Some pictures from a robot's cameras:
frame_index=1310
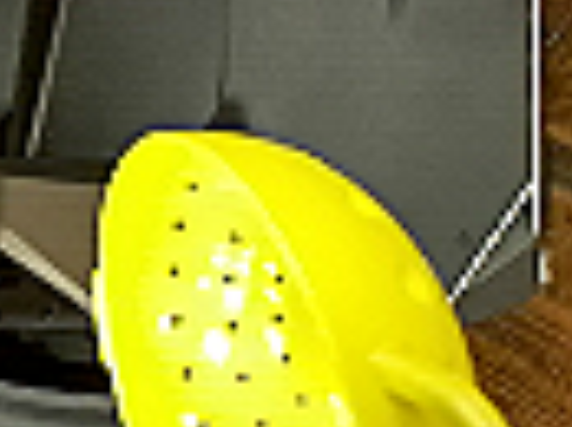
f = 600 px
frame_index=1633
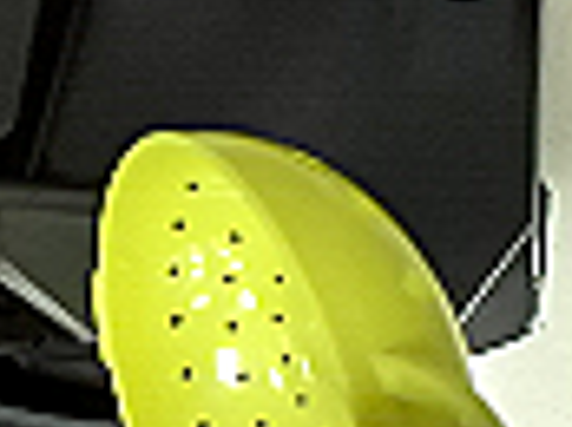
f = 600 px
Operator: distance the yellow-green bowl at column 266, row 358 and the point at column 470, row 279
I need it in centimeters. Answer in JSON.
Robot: {"answer_cm": 21.9}
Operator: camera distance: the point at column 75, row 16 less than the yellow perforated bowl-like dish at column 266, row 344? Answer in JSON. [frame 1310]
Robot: {"answer": false}
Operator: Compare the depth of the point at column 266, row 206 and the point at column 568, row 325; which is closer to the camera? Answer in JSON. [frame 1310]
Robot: {"answer": "point at column 266, row 206"}
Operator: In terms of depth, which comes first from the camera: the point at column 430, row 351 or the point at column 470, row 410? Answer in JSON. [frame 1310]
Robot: {"answer": "point at column 470, row 410"}
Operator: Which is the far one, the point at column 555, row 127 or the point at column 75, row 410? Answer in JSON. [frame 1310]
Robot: {"answer": "point at column 555, row 127"}
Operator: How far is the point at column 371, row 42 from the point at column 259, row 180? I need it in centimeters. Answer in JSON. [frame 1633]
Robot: {"answer_cm": 31.4}
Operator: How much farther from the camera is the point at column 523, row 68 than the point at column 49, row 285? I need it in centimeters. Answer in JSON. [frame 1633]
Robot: {"answer_cm": 9.9}
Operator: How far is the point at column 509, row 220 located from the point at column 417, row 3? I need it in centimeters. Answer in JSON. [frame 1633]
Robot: {"answer_cm": 17.2}
